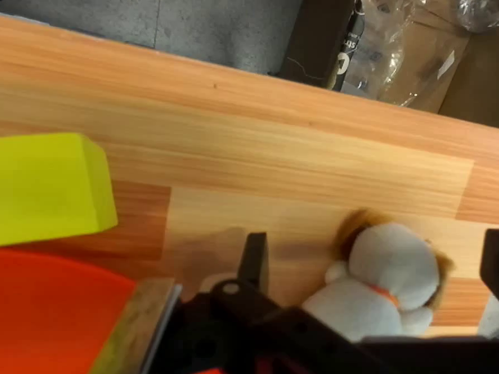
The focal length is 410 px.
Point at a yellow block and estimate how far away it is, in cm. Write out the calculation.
Location: (19, 190)
Endpoints: (21, 135), (34, 241)
Apparent size = sqrt((34 - 21)^2 + (241 - 135)^2) = 107 px
Physical size ≈ 2.8 cm
Distance = focal length * physical size / apparent size = 410 * 2.8 / 107 = 10.7 cm
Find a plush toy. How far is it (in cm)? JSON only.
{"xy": [392, 269], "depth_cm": 17.0}
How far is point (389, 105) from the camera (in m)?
0.172
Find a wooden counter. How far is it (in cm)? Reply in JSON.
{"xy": [286, 145], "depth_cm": 16.2}
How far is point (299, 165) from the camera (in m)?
0.166
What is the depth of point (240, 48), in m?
0.684
